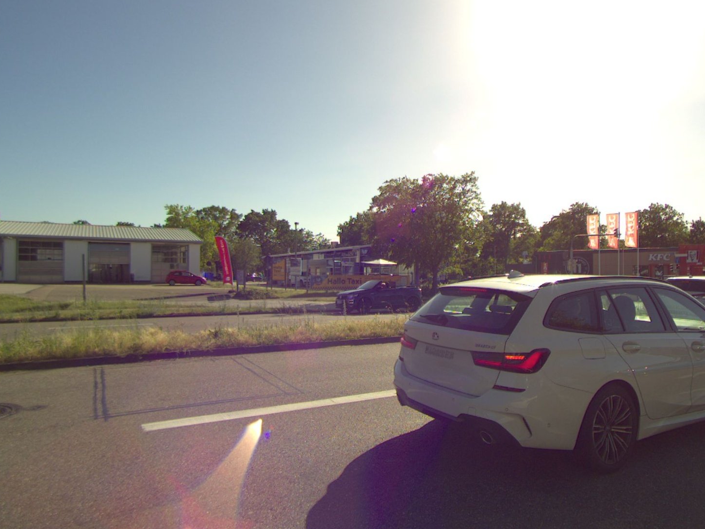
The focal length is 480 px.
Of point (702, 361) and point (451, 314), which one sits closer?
point (451, 314)

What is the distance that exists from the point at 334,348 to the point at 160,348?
2989 mm

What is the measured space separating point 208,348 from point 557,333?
6.39 metres

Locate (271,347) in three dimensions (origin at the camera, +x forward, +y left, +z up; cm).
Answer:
(868, 144, -145)

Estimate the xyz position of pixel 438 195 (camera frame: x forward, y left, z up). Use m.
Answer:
(34.91, -6.34, 4.88)

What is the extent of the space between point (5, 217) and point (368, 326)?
60.4 metres

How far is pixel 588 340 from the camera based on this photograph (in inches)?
140

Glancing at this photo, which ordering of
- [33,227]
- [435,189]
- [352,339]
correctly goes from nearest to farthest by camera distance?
[352,339]
[435,189]
[33,227]

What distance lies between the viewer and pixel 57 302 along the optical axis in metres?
22.0

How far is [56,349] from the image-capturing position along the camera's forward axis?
24.7 ft

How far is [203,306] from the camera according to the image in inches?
826

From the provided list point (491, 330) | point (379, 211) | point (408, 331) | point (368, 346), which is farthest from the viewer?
point (379, 211)

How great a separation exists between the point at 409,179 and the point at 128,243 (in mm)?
34169

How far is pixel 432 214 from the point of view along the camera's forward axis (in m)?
32.8

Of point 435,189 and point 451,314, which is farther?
point 435,189

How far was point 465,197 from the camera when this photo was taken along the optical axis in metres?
33.1

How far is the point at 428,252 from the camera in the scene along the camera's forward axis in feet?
104

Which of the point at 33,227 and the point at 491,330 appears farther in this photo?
the point at 33,227

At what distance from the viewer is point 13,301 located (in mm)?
22183

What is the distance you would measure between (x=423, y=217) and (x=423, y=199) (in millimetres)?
2049

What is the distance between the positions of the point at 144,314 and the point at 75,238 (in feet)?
122

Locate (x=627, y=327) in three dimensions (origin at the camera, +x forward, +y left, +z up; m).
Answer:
(3.91, -2.30, -0.51)

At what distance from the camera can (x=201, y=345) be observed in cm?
831
